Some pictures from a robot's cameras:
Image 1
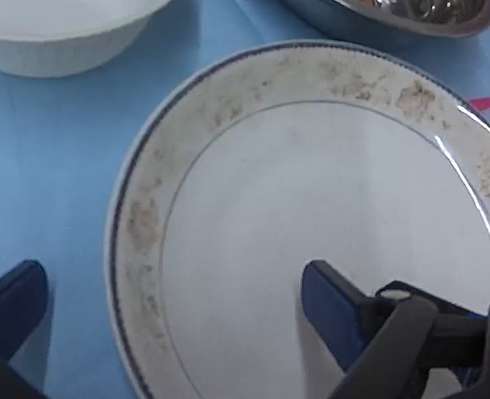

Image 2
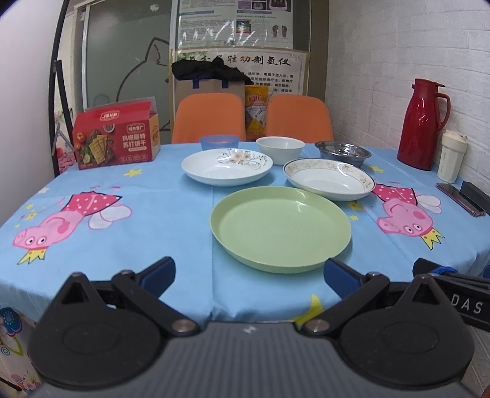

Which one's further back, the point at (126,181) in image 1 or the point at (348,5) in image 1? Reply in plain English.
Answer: It's the point at (348,5) in image 1.
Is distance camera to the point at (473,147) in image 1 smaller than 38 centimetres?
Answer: yes
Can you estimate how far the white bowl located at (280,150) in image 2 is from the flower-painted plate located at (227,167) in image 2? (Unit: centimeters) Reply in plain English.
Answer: Close to 12.0 centimetres.
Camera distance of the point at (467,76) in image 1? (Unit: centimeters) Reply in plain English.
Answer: It's about 26.3 centimetres away.
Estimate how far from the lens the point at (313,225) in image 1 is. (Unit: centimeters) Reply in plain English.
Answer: 19.4 centimetres or so.
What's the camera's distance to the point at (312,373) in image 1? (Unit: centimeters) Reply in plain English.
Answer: I'd say 17.1 centimetres.
